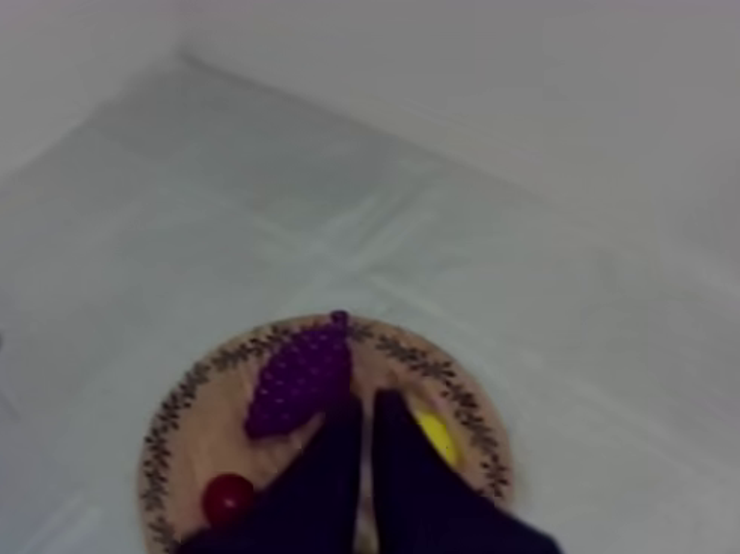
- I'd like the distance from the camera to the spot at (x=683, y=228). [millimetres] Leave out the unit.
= 550
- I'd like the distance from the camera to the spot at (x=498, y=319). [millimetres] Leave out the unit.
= 552
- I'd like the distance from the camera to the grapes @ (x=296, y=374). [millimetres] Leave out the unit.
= 468
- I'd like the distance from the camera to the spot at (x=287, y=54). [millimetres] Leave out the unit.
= 773
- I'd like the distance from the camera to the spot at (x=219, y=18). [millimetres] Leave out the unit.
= 813
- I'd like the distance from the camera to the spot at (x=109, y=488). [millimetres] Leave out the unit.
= 451
